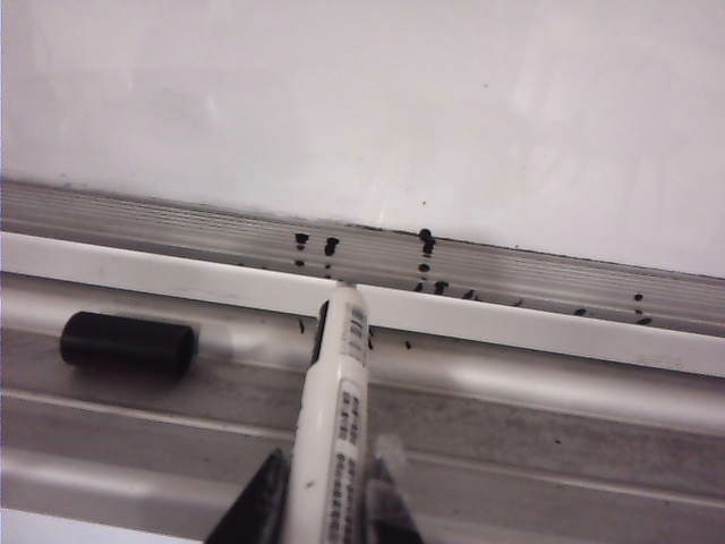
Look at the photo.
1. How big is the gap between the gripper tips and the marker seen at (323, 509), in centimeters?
1.2 centimeters
